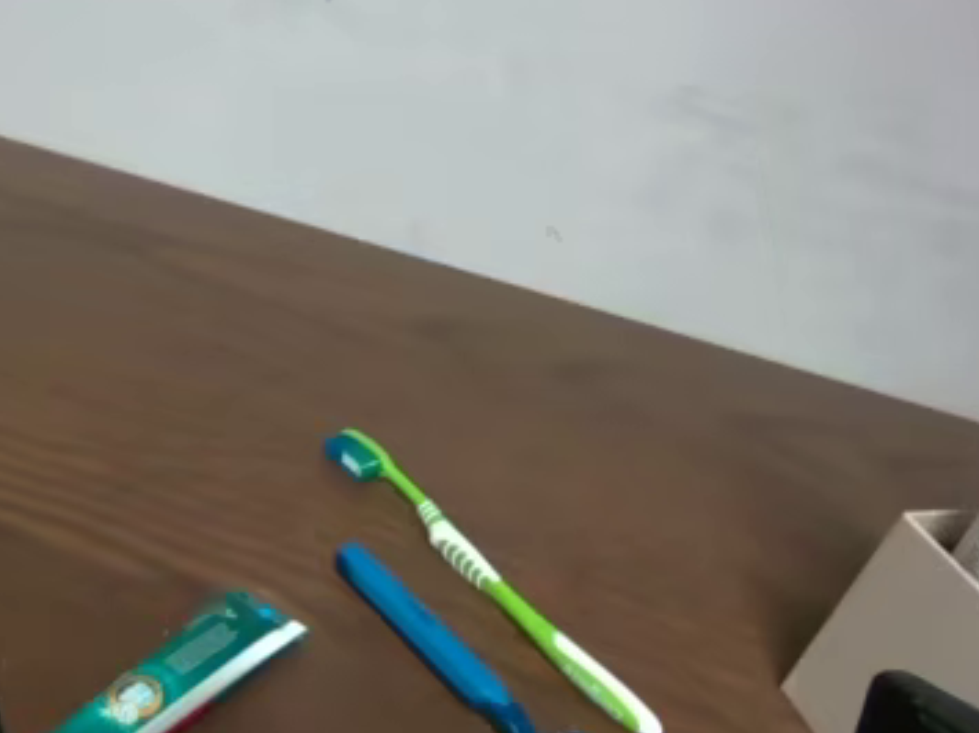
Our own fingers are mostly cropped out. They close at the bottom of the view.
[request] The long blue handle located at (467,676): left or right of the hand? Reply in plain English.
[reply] With the gripper as reference, the long blue handle located at (467,676) sits to the right.
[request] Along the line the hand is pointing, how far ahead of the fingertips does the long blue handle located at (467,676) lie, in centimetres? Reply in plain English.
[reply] Projected onto the approach axis, the distance from the fingertips to the long blue handle located at (467,676) comes to 16 cm.
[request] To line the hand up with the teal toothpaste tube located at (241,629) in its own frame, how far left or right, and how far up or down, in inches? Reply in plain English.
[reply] The in-plane displacement from the gripper axis to the teal toothpaste tube located at (241,629) amounts to 2 in left and 5 in down.
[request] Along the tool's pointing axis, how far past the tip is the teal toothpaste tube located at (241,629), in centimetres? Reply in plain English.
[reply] The fingertips would draw level with the teal toothpaste tube located at (241,629) after a forward move of 16 cm.
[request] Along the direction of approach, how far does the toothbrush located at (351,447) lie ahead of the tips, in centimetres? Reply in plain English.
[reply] Counting only the direction the gripper points, the toothbrush located at (351,447) is ahead of the jaw tips by 28 cm.
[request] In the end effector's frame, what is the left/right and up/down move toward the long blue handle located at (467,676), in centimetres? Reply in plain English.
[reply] To line the gripper up with the long blue handle located at (467,676) in its own frame, it should move 2 cm right and 14 cm down.
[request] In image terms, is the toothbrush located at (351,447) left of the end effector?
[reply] yes
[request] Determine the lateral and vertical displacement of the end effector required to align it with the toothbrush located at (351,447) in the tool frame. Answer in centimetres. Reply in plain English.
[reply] The in-plane displacement from the gripper axis to the toothbrush located at (351,447) amounts to 3 cm left and 12 cm down.
